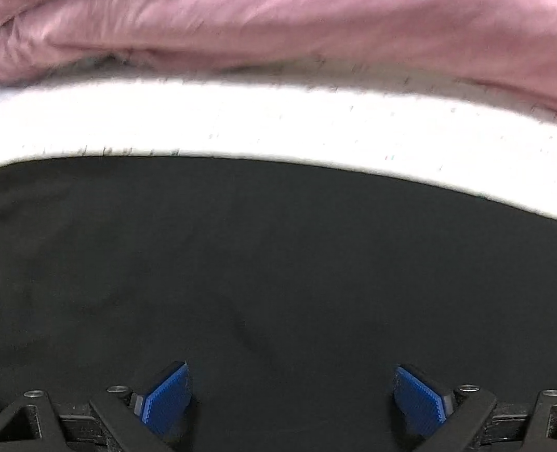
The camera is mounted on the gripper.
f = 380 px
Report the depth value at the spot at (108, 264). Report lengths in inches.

8.0

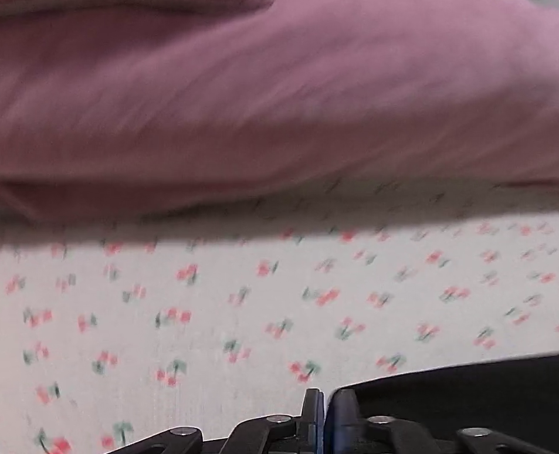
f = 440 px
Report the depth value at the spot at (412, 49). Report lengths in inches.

10.9

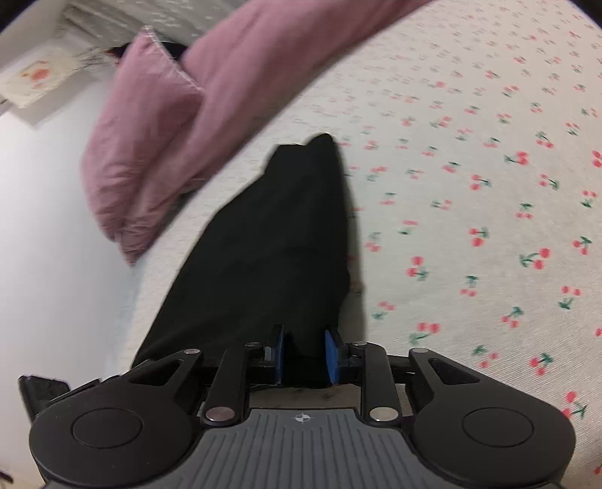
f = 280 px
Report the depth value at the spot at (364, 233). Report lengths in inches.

8.5

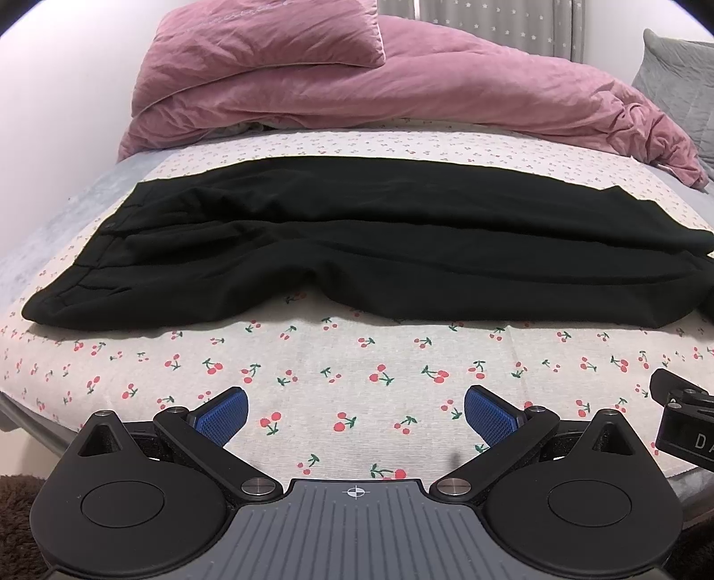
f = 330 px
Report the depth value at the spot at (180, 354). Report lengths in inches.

8.9

